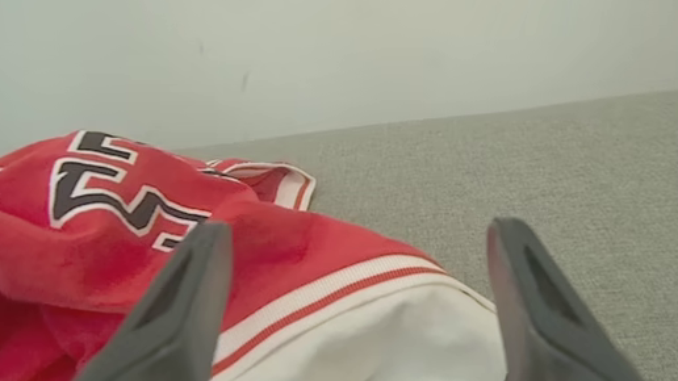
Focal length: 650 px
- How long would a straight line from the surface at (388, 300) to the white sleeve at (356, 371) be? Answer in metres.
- 0.027 metres
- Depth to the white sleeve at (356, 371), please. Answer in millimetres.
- 210 millimetres
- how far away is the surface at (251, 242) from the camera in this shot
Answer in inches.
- 8.8 inches
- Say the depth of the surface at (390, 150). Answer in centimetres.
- 41.8 centimetres
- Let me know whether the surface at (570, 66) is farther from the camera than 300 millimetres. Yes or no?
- Yes
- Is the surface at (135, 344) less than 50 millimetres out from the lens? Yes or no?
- No
